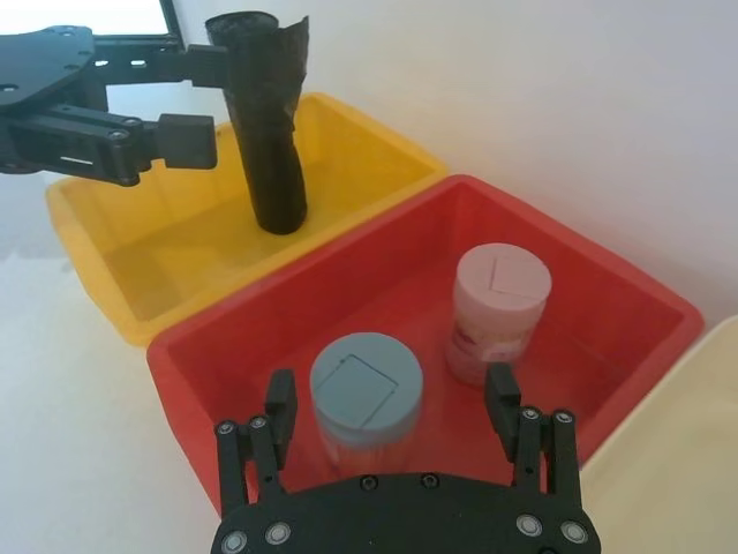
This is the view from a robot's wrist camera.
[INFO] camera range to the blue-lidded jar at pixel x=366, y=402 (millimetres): 192
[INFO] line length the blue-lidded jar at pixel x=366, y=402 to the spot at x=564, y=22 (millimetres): 275
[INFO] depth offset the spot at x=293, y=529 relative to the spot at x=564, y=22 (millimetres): -196
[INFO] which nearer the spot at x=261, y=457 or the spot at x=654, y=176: spot at x=261, y=457
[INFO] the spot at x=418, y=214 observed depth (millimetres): 309
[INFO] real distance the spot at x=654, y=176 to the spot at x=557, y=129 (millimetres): 76
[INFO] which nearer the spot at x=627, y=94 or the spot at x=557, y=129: spot at x=627, y=94
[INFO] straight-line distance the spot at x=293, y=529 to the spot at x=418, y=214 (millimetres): 236
